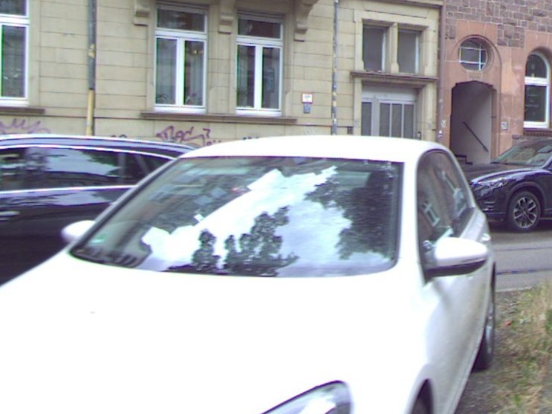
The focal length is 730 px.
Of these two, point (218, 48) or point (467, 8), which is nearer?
point (218, 48)

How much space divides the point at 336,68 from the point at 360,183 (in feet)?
40.4

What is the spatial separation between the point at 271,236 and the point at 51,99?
10591 mm

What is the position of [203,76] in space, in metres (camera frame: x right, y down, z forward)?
(-1.40, -2.49, 14.78)

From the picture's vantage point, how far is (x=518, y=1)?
17314mm

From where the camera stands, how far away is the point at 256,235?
425cm

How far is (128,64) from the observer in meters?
14.1

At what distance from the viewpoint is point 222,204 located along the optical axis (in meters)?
4.35

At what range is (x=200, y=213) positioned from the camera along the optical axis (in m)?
4.31

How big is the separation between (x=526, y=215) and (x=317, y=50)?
566 cm

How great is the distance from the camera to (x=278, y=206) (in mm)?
4426

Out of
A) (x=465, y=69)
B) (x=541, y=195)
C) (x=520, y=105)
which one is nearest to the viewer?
(x=541, y=195)

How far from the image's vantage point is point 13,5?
14.0 metres

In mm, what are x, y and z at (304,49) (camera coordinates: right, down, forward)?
(606, -3188, 15342)

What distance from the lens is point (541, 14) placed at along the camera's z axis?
17.7m

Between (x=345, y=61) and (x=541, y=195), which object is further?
(x=345, y=61)

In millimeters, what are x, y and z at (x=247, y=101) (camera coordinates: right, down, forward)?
(-567, -2091, 15209)

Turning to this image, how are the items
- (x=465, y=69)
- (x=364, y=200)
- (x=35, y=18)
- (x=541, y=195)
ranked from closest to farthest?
(x=364, y=200) < (x=541, y=195) < (x=35, y=18) < (x=465, y=69)

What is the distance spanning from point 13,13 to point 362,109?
7180 mm

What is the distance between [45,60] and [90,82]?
2.70 ft

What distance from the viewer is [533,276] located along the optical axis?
7.10 meters

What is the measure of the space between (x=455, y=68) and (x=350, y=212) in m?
13.7

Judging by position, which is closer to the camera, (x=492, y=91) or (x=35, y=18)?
(x=35, y=18)
